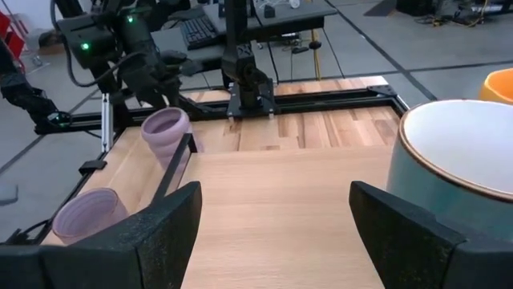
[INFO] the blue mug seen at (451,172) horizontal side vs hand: right
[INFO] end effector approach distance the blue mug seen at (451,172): 2.6 centimeters
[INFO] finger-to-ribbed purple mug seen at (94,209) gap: 40.9 centimeters
